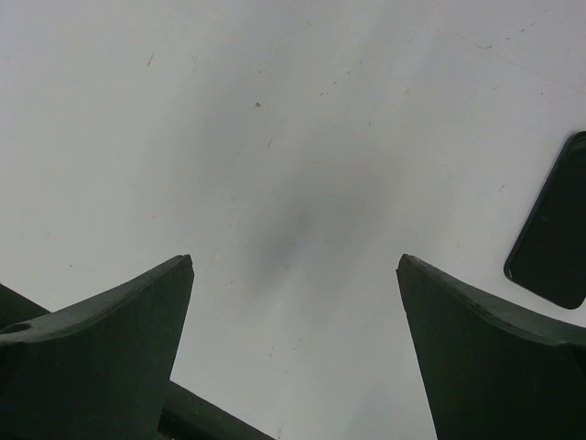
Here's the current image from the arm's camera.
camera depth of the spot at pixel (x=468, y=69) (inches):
12.6
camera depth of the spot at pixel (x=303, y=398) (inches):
12.2
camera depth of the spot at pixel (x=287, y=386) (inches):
12.2
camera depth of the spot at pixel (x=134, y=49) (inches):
12.5
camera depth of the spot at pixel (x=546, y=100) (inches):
12.6
